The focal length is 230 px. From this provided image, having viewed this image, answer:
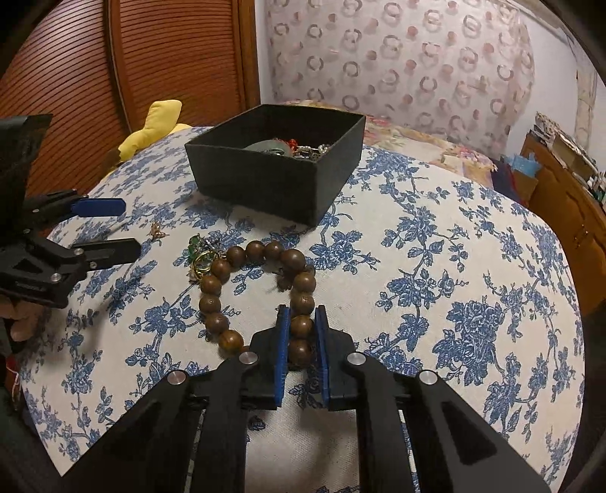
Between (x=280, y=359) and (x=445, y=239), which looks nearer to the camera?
(x=280, y=359)

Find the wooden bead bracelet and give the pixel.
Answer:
(257, 294)

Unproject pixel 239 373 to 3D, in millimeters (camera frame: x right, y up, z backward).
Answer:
(-21, -39, -69)

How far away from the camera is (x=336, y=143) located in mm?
149

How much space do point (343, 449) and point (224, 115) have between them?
1.346 m

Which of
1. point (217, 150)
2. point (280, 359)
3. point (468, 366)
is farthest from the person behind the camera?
point (217, 150)

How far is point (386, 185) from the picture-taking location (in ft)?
0.702

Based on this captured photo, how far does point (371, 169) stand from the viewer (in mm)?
233

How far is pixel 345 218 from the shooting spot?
7.22 inches

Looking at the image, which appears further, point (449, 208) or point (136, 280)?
point (449, 208)

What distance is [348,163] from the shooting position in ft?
0.647

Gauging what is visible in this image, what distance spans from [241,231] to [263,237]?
0.066 feet

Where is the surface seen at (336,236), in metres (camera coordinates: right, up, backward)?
(0.026, 0.015, -0.171)

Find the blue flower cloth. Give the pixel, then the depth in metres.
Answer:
(435, 303), 0.131 metres

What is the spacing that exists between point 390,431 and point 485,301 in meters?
0.138

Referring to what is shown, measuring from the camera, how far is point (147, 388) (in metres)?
0.099

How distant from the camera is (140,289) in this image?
14.4 centimetres

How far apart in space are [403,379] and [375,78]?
2.092 meters

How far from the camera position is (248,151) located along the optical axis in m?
0.147
